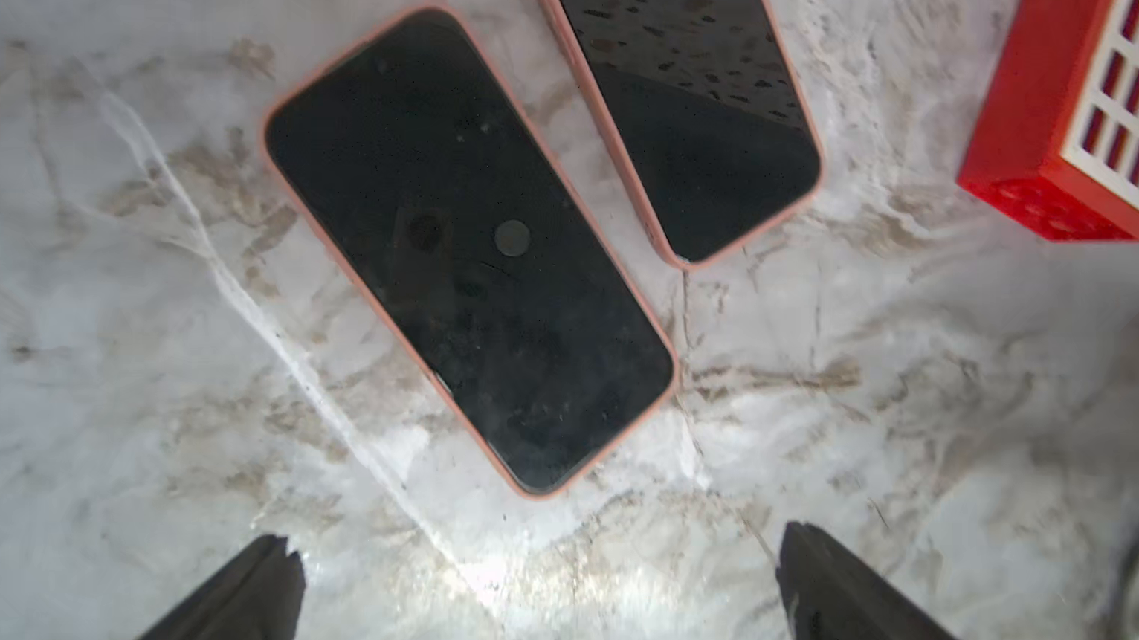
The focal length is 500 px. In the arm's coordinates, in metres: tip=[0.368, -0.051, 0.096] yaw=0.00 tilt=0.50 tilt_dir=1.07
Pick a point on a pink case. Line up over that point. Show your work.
Pink case: pixel (551, 4)
Spot straight below the gripper: (485, 426)
Gap right in the picture ~ 0.023 m
Gap up in the picture ~ 0.130 m
Picture right, in the arm's axes = (cos(yaw), sin(yaw)) = (cos(0.00), sin(0.00)) = (1.000, 0.000)
Picture up, in the arm's axes = (-sin(yaw), cos(yaw)) = (0.000, 1.000)
Move = gap right * picture right + gap up * picture up = 0.023 * (1.000, 0.000) + 0.130 * (0.000, 1.000) = (0.023, 0.130) m
New position = tip + move = (0.368, -0.051) + (0.023, 0.130) = (0.391, 0.079) m
Length of the move = sqrt(0.023**2 + 0.130**2) = 0.132 m
Lined up already (within 0.02 m)? 0.132 >= 0.02, so no
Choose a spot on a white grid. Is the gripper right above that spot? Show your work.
White grid: pixel (1116, 41)
Spot straight below the gripper: (485, 426)
Gap right in the picture ~ 0.239 m
Gap up in the picture ~ 0.128 m
Picture right, in the arm's axes = (cos(yaw), sin(yaw)) = (cos(0.00), sin(0.00)) = (1.000, 0.000)
Picture up, in the arm's axes = (-sin(yaw), cos(yaw)) = (0.000, 1.000)
Move = gap right * picture right + gap up * picture up = 0.239 * (1.000, 0.000) + 0.128 * (0.000, 1.000) = (0.239, 0.128) m
New position = tip + move = (0.368, -0.051) + (0.239, 0.128) = (0.607, 0.077) m
Length of the move = sqrt(0.239**2 + 0.128**2) = 0.271 m
Lined up (within 0.02 m)? 0.271 >= 0.02, so no
